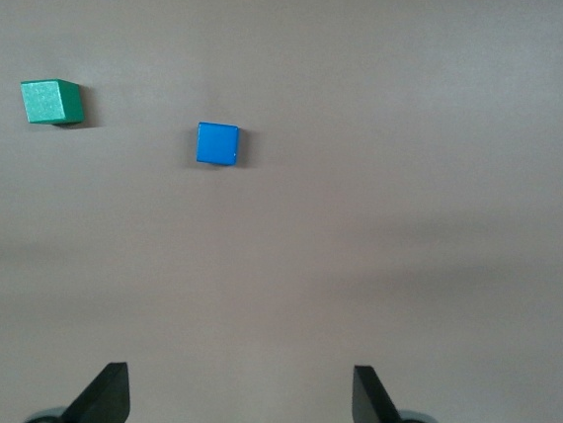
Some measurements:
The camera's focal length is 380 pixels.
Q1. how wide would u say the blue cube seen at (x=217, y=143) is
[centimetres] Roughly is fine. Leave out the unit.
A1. 5

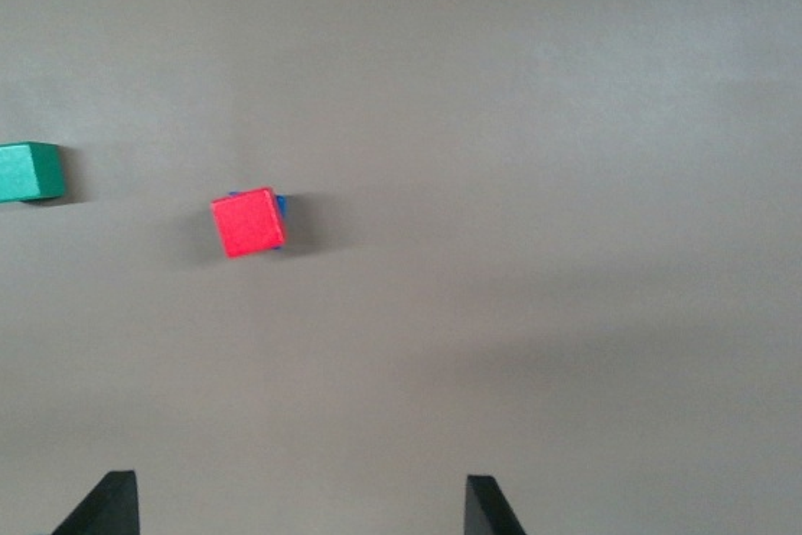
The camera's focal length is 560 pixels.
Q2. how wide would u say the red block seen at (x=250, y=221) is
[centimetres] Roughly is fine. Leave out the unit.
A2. 5

